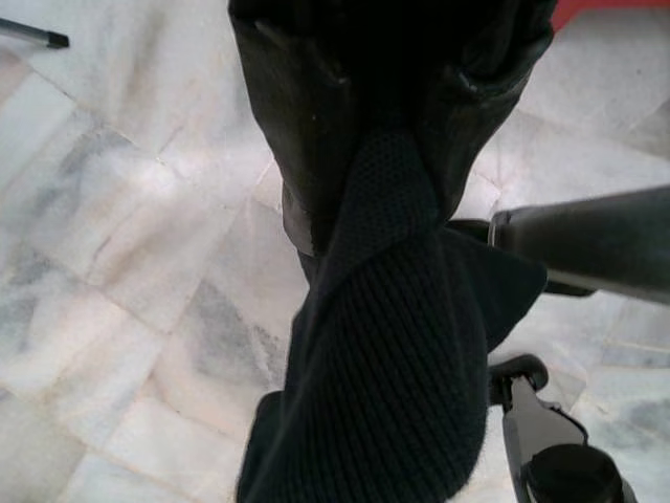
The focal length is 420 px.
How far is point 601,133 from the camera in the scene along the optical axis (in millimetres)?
716

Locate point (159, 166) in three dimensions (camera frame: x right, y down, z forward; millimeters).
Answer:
(-322, -173, 769)

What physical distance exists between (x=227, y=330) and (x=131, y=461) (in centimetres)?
31.7

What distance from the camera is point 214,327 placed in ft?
2.518

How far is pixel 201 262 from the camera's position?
0.766 metres

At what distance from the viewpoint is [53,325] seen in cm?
79.2

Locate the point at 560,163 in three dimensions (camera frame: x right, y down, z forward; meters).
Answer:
(0.392, -0.166, 0.719)

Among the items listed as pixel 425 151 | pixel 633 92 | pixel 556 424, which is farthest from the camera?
pixel 633 92

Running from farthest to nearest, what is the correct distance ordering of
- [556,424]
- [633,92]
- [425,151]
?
1. [633,92]
2. [556,424]
3. [425,151]

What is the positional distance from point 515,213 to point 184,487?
761 millimetres

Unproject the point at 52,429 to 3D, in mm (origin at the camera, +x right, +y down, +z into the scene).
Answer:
(-542, 325, 800)

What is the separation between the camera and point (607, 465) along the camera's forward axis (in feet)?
1.340

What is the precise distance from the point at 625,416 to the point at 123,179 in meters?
0.994

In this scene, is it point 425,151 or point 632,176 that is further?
point 632,176

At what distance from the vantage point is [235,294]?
2.505 ft

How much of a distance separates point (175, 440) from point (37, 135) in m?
0.632

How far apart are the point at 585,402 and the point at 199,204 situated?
770mm

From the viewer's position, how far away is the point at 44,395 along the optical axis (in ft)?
2.621

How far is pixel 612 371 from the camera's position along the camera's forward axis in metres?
0.716

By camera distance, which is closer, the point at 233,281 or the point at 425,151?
the point at 425,151

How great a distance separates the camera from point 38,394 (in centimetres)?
80.0

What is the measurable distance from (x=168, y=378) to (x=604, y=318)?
2.578 feet
